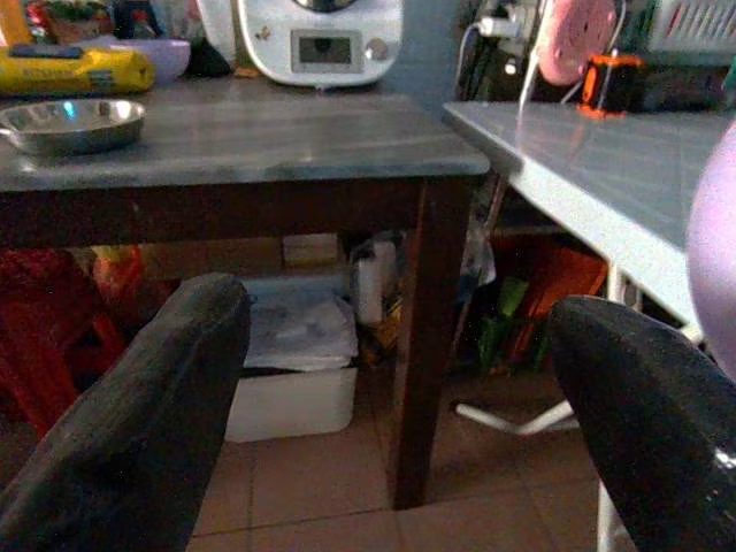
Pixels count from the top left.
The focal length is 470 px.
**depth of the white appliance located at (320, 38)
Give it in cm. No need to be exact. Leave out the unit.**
80

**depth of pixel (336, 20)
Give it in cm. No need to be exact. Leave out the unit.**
80

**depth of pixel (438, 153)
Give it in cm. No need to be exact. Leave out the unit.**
53

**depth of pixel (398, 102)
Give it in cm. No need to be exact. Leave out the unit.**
75

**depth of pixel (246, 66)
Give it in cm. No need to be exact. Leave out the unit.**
98

